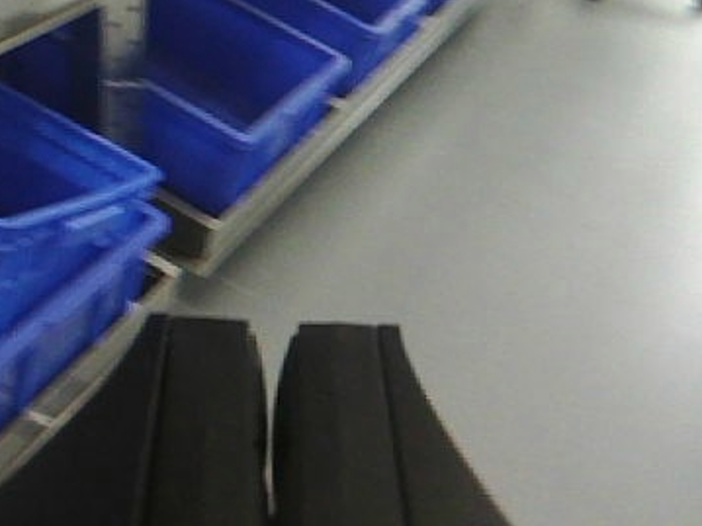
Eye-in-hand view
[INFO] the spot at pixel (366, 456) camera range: 0.10 m
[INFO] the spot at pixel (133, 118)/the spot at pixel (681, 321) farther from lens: the spot at pixel (681, 321)
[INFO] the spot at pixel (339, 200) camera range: 1.96 m
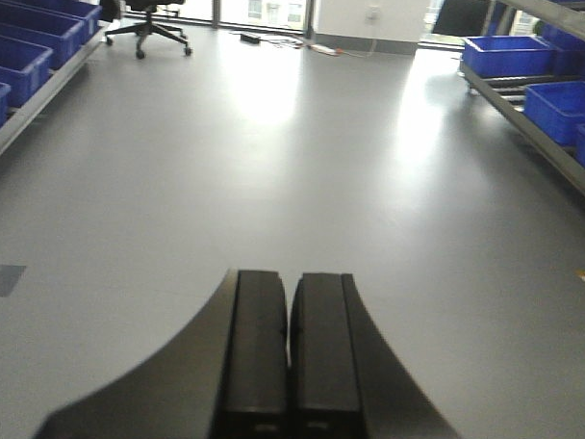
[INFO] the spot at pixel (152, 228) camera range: 1.70 m
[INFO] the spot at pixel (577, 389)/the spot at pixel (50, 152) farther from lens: the spot at pixel (50, 152)
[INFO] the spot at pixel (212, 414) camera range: 0.08 m
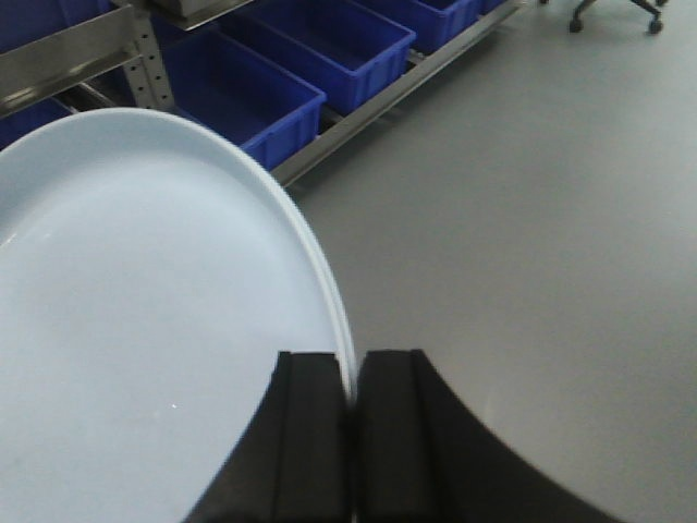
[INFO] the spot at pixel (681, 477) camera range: 1.09 m
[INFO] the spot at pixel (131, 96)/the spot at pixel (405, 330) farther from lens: the spot at pixel (405, 330)
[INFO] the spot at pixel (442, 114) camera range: 2.13 m
